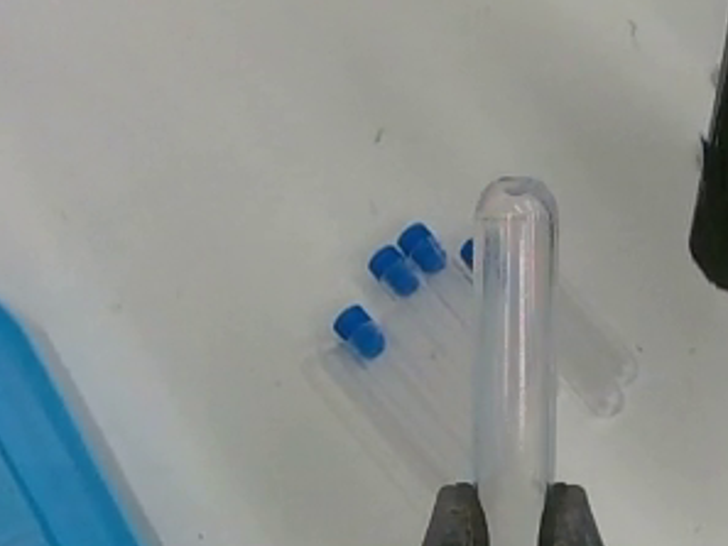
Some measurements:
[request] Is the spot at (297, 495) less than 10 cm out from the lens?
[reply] no
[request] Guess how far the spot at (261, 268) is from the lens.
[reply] Roughly 36.0 cm.
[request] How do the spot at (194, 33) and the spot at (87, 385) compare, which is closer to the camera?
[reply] Looks like the spot at (87, 385).
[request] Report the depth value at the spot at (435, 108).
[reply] It's 40.8 cm away.
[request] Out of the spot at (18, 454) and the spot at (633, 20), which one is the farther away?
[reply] The spot at (633, 20), I'd say.
